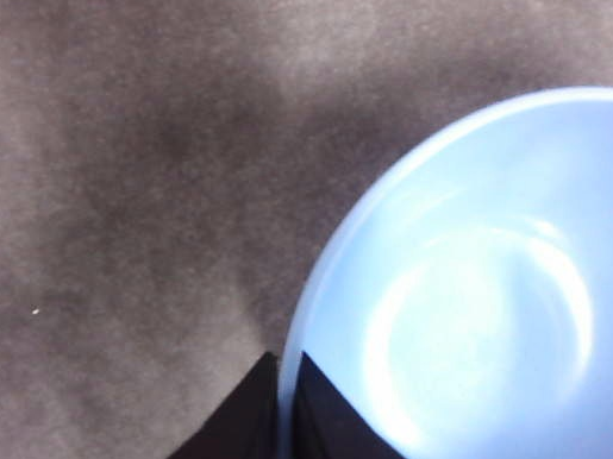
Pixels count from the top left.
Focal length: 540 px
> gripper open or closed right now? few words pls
Nearly closed, rim between the fingers
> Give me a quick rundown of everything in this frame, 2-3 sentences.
A light blue, smooth bowl fills much of the right side and is cut off by the frame edge. The dark gripper fingertips are at the bottom, on either side of the bowl's rim. The rest is a mottled grey-brown surface, bare apart from a tiny bright speck at the left.
> Depth of the blue bowl @ [492, 333] from the viewer?
Close to 16.6 centimeters.
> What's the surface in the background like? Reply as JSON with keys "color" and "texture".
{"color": "grey-brown", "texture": "mottled"}
